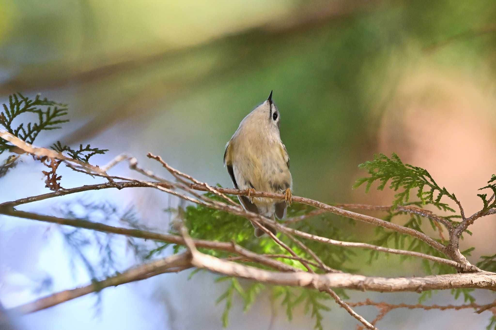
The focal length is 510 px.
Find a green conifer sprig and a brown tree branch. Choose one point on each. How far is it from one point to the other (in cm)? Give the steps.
Green conifer sprig: at (401, 180), depth ≈ 31.7 cm
Brown tree branch: at (335, 210), depth ≈ 30.0 cm
Offset in the image plane ≈ 4.8 cm
Depth offset = 31.7 - 30.0 = 1.7 cm
Straight-line distance = √(offset in the image plane² + depth offset²) = √(4.8² + 1.7²) = 5.1 cm
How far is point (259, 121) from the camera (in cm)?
46.8
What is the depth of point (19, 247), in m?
0.317
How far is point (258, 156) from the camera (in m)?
0.454
